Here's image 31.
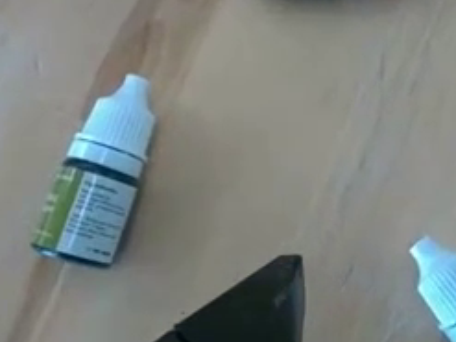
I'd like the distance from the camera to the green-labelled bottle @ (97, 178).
It's 14.9 cm away.
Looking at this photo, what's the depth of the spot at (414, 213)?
Close to 14.9 cm.
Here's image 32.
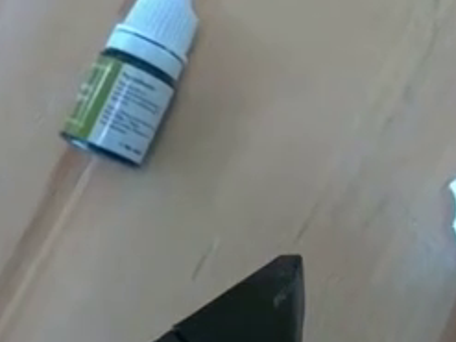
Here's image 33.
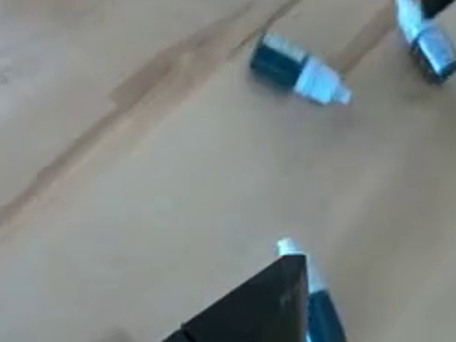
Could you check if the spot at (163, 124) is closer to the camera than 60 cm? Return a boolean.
true
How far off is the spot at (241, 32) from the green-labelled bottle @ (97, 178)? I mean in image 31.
Straight line: 5.5 cm.
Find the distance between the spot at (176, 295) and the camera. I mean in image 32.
Somewhere near 15.0 cm.
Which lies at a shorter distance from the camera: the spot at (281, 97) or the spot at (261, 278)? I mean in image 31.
Looks like the spot at (261, 278).
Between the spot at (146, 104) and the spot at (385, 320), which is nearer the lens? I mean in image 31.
The spot at (385, 320) sits closer.
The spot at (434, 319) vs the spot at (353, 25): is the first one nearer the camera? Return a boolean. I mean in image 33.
true
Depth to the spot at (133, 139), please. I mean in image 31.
Its depth is about 15.4 cm.
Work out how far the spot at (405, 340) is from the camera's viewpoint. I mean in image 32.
Roughly 13.7 cm.
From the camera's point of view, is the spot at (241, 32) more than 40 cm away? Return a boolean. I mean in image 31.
false
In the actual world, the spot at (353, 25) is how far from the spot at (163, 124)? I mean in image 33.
About 11.1 cm.
